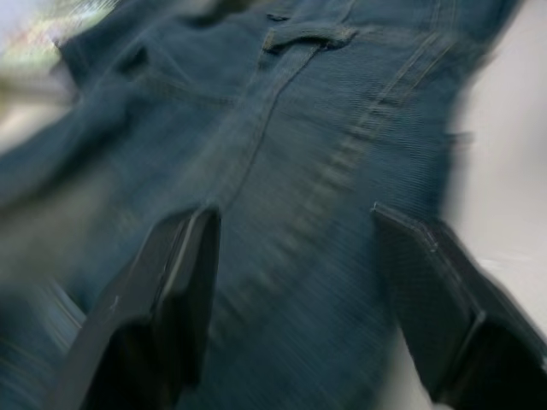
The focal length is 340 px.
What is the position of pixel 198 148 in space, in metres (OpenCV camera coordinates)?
(-0.034, -0.026, 0.154)

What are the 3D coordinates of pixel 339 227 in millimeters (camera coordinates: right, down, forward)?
(22, 8, 110)

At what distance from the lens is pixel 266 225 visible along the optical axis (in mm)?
116

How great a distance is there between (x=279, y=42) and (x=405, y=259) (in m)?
0.15

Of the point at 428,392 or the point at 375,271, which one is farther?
the point at 375,271

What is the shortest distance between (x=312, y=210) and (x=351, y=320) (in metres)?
0.04

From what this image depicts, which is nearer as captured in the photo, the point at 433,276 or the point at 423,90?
the point at 433,276

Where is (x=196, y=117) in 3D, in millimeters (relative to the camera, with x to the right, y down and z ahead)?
(-38, -43, 166)

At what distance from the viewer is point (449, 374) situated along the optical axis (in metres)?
0.06

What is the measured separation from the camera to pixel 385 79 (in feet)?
0.47

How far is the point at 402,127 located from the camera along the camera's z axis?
0.419ft

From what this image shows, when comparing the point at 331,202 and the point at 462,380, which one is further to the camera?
the point at 331,202

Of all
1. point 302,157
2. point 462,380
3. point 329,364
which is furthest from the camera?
point 302,157

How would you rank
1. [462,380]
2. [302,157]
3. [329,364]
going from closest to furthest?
[462,380] → [329,364] → [302,157]

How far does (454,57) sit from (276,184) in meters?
0.10

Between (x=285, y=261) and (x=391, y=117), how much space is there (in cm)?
7.2

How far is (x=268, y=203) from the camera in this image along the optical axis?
12.2cm

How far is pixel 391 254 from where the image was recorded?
8.2 centimetres

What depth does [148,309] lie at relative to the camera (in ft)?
0.17

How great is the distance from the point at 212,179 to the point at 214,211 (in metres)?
0.06

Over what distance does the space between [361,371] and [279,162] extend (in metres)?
0.08

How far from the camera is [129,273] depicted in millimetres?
60

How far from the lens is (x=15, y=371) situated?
108 millimetres
